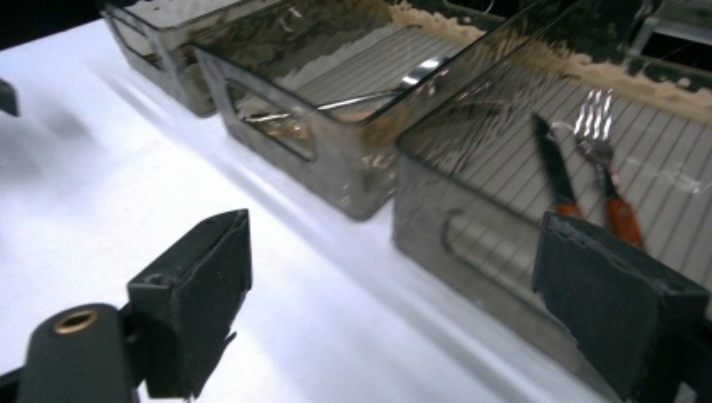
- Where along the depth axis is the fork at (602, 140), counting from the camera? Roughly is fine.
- 27 cm
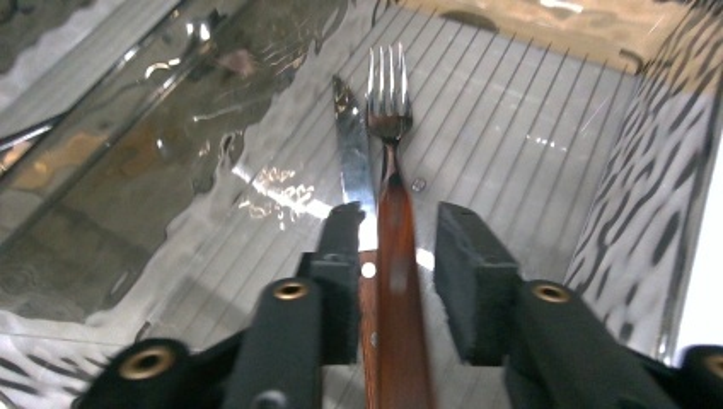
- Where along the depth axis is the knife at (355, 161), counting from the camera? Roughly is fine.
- 19 cm
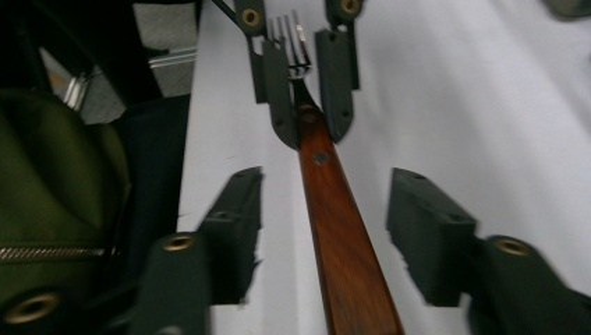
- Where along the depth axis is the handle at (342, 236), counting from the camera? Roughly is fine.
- 8 cm
